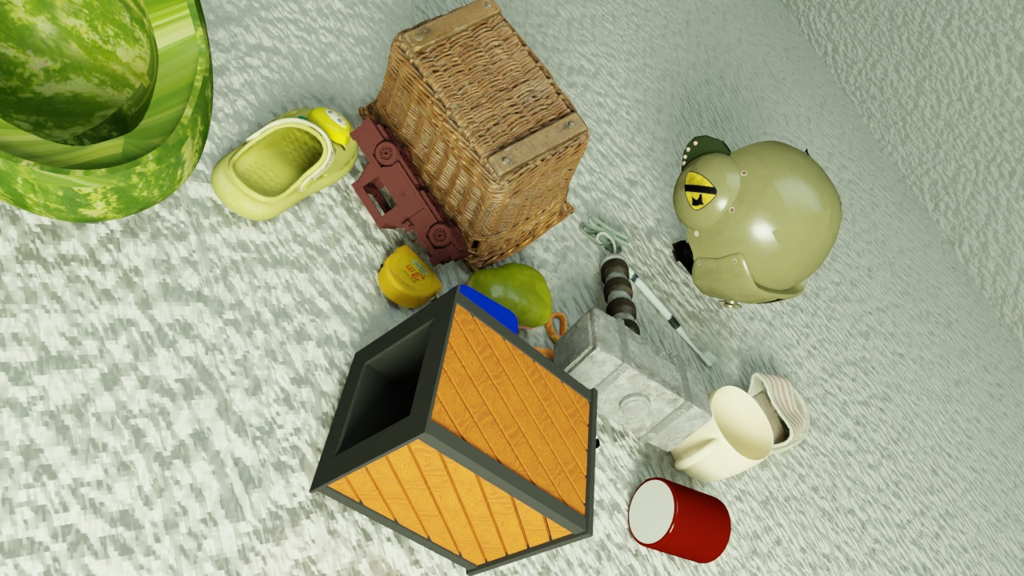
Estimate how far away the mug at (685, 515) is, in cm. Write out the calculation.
Opposite edges: (629, 503), (730, 537)
Real size across the line of sight ≈ 11.7 cm
Size in the image = √((730 − 629)² + (537 − 503)²) = 107 px
Focal length ≈ 730 px
Distance from the camera = focal length × real size ÷ size in the image = 730 × 11.7 ÷ 107 = 79.8 cm
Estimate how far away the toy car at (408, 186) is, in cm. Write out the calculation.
Opposite edges: (353, 130), (444, 263)
Real size across the line of sight ≈ 17.1 cm
Size in the image = √((444 − 353)² + (263 − 130)²) = 161 px
Distance from the camera = focal length × real size ÷ size in the image = 730 × 17.1 ÷ 161 = 77.5 cm
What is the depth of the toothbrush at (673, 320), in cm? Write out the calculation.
Opposite edges: (629, 275), (713, 364)
Real size across the line of sight ≈ 17.6 cm
Size in the image = √((713 − 629)² + (364 − 275)²) = 122 px
Distance from the camera = focal length × real size ÷ size in the image = 730 × 17.6 ÷ 122 = 105.3 cm
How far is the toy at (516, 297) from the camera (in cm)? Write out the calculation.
Opposite edges: (477, 270), (543, 325)
Real size across the line of sight ≈ 9.8 cm
Size in the image = √((543 − 477)² + (325 − 270)²) = 86 px
Distance from the camera = focal length × real size ÷ size in the image = 730 × 9.8 ÷ 86 = 83.2 cm
